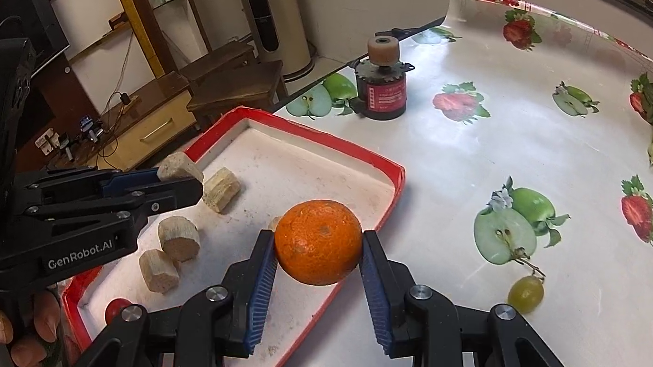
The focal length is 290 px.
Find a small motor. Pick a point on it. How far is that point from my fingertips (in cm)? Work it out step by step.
Where the fingertips would meet: at (318, 243), depth ≈ 12.9 cm
Small motor: at (380, 73), depth ≈ 30.0 cm
Ahead = object depth − fingertip depth = 30.0 − 12.9 = 17.1 cm
Right of the fingertips ≈ 6.9 cm
Down from the fingertips ≈ -13.4 cm
Distance = √(ahead² + right² + down²) = √(17.1² + 6.9² + (-13.4)²) = 22.8 cm
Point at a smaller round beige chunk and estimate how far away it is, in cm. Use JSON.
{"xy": [178, 234], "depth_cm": 21.8}
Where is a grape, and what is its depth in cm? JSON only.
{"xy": [525, 295], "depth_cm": 14.5}
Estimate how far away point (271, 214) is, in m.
0.254
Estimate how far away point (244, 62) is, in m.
1.411
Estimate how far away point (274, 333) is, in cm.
18.3
